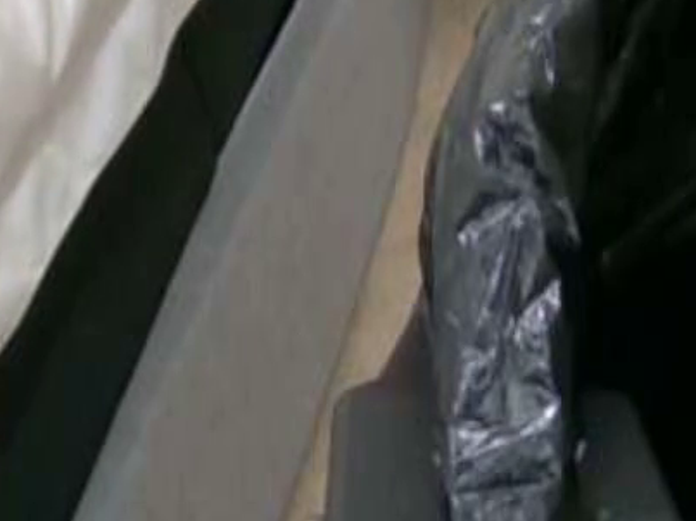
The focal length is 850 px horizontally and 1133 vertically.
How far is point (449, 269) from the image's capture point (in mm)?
112

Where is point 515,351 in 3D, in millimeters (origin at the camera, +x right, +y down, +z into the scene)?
(21, 9, 104)

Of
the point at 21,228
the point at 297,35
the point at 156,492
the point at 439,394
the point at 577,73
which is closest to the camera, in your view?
the point at 439,394

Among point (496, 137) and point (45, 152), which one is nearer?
point (496, 137)

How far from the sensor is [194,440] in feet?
1.827

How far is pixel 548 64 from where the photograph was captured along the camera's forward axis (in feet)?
0.408

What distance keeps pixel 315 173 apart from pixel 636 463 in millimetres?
650

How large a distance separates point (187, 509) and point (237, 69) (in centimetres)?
27.8

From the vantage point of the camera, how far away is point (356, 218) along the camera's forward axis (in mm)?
829

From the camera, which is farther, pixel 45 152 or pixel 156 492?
pixel 156 492

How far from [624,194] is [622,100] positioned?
0.68 inches

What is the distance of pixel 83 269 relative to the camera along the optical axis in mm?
493

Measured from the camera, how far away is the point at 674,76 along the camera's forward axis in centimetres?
16.3

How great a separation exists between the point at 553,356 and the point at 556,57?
0.126 ft

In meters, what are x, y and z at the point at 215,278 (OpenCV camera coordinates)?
(-0.091, 0.011, 0.595)

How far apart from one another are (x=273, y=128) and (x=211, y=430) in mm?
208

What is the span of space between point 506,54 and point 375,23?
80.5cm

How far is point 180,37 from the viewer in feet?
2.031

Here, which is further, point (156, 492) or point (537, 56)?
point (156, 492)

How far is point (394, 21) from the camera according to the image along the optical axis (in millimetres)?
972

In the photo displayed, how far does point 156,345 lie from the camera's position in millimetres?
547

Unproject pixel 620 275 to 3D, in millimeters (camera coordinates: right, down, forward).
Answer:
(58, 2, 177)

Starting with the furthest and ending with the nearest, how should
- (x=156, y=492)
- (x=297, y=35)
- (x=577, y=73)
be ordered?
(x=297, y=35)
(x=156, y=492)
(x=577, y=73)
